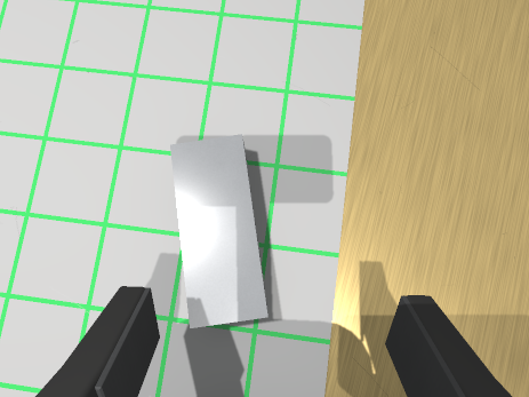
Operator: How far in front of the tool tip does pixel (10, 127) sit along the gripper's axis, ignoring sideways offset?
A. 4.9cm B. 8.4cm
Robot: B
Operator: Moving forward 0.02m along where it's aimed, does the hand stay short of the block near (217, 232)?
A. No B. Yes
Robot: B
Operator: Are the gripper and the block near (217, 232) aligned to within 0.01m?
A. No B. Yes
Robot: A
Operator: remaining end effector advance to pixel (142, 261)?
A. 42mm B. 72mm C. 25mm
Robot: A
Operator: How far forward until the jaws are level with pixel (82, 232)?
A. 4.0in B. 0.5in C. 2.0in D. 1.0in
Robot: C
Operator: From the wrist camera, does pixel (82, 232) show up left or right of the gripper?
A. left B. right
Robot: A
